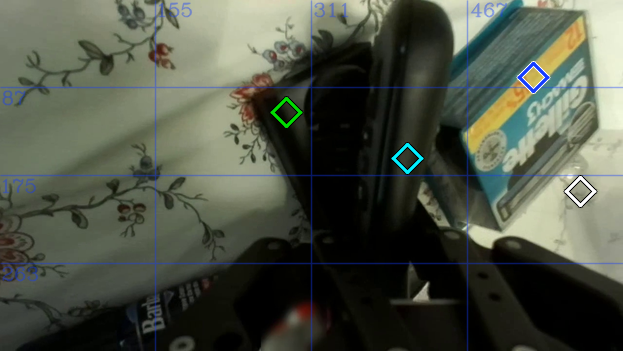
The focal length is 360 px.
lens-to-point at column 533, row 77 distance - 169mm
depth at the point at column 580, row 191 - 283mm
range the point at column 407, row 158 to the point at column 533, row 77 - 87mm
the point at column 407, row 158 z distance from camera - 133mm
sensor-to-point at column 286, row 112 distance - 148mm
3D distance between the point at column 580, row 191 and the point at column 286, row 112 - 262mm
